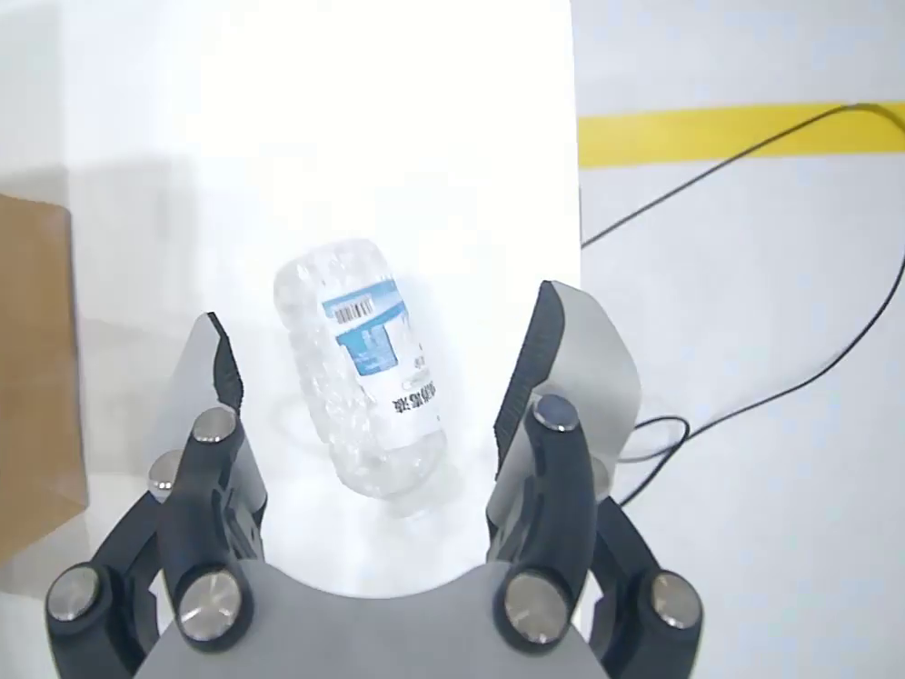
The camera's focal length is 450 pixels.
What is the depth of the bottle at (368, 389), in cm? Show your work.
True size ≈ 14.5 cm
Edges: (316, 248), (406, 490)
Apparent size = √((406 − 316)² + (490 − 248)²) = 258 px
Depth = focal length × true size ÷ apparent size = 450 × 14.5 ÷ 258 = 25.3 cm
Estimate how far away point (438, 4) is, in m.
0.27
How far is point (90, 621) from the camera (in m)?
0.06
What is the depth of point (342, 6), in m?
0.28
